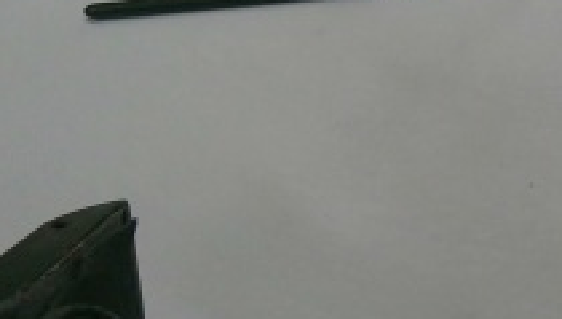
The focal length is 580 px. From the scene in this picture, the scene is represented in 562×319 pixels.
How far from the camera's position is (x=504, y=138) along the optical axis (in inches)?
7.23

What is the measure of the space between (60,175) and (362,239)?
0.106 m

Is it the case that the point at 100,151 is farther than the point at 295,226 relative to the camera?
Yes

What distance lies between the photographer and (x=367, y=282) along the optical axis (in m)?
0.166

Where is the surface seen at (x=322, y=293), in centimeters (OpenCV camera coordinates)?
(1.2, 3.9, 16.7)

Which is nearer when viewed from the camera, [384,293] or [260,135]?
[384,293]

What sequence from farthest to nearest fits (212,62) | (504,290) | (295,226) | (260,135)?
(212,62) > (260,135) > (295,226) > (504,290)

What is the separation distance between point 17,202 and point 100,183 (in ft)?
0.091

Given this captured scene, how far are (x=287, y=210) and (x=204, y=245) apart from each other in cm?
2.7

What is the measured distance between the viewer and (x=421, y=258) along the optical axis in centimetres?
16.7

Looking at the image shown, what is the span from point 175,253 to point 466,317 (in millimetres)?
89

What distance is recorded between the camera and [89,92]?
0.227 m

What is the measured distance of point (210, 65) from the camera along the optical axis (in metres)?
0.224

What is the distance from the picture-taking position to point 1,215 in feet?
0.666

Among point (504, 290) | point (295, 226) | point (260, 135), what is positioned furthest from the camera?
point (260, 135)

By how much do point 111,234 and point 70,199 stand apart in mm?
125

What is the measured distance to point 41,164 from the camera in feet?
0.695

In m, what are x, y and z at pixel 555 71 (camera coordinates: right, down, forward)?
(0.096, -0.031, 0.195)

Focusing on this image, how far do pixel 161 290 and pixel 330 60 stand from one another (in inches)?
3.92

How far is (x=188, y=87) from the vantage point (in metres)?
0.220

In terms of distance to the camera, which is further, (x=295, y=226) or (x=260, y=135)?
(x=260, y=135)

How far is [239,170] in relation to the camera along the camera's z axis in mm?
196

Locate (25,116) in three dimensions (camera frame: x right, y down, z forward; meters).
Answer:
(-0.091, -0.015, 0.226)
